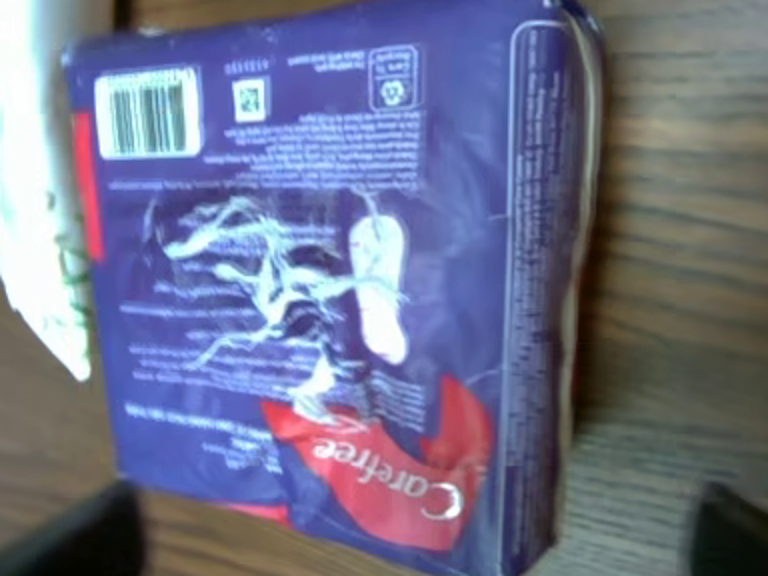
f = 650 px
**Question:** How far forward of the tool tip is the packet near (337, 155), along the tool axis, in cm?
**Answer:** 5.9

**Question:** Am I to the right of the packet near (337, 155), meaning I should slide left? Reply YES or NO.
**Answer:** YES

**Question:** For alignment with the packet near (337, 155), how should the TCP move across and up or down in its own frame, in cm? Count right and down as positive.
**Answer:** [-1.6, -3.9]

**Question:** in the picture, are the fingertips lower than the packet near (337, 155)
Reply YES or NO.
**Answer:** YES

